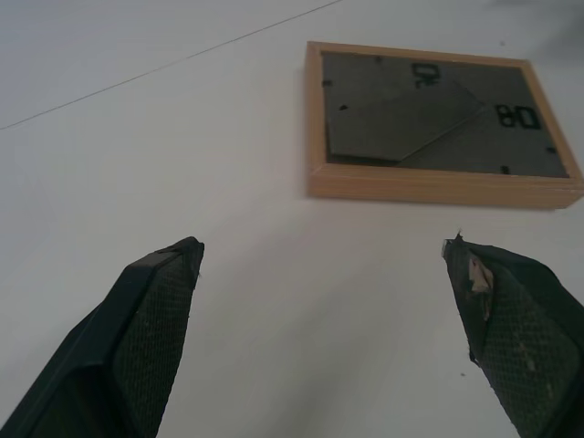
I'm wondering how far the surface at x=446, y=201 is from the surface at x=393, y=191. -> approx. 36 mm
I'm wondering how far the surface at x=511, y=92 is from the surface at x=385, y=133. -> approx. 106 mm
I'm wondering how far the surface at x=426, y=166 is from the surface at x=290, y=159. -> approx. 85 mm
